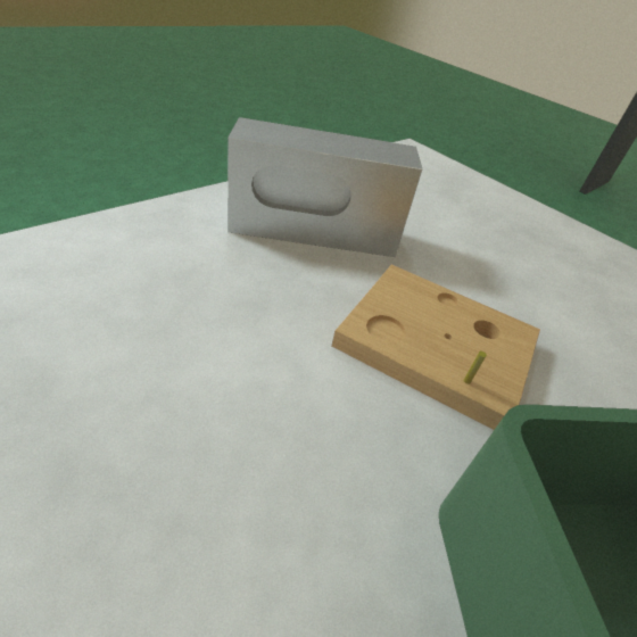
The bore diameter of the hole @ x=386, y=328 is 2.7 cm.
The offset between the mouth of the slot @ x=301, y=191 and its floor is 0.8 cm.
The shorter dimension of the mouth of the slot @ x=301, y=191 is 3.7 cm.
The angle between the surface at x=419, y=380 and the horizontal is 89 degrees.
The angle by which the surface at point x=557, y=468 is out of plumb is 0 degrees.
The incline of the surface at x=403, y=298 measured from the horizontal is 0 degrees.
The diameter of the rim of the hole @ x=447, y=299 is 1.6 cm.
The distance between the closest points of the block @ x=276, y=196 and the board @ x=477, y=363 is 3.4 cm.
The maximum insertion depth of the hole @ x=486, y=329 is 1.1 cm.
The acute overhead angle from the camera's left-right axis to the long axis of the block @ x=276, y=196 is 3 degrees.
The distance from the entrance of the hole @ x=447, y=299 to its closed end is 0.4 cm.
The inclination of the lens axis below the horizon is 42 degrees.
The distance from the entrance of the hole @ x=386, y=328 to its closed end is 0.4 cm.
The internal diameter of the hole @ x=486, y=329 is 1.9 cm.
